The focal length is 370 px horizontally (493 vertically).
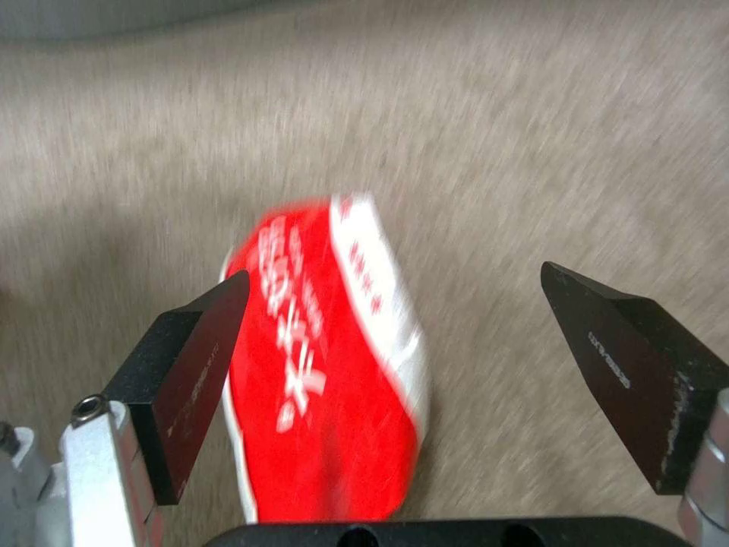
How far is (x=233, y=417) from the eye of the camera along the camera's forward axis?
193 mm

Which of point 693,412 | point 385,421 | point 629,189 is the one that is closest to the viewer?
point 693,412

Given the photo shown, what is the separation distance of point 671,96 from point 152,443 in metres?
0.396

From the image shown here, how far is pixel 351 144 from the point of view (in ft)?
1.009

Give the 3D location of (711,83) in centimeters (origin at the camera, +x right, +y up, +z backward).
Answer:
(28.4, 12.2, -30.1)

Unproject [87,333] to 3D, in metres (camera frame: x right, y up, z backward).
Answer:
(-0.193, -0.028, -0.254)

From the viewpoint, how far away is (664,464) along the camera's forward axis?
8.0cm

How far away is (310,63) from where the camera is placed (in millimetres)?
356

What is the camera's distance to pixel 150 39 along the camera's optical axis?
0.394 meters

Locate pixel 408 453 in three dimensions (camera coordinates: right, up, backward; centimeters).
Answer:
(2.0, -6.1, -17.3)

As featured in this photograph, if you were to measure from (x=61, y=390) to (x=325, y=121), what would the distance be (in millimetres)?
240

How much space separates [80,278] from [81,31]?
25.4 centimetres

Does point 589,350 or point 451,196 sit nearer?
point 589,350

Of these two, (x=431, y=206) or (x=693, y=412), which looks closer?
(x=693, y=412)

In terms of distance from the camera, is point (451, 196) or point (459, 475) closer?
point (459, 475)

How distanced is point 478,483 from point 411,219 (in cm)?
13.9

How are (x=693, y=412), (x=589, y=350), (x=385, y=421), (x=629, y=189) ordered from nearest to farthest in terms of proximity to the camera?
1. (x=693, y=412)
2. (x=589, y=350)
3. (x=385, y=421)
4. (x=629, y=189)

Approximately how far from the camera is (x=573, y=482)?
0.195m

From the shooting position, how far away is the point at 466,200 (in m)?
0.274

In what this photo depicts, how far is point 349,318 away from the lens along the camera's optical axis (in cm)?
19.3

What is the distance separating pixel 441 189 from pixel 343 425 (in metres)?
0.161

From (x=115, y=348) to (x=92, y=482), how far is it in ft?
0.732

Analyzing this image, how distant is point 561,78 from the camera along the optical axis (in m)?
0.317
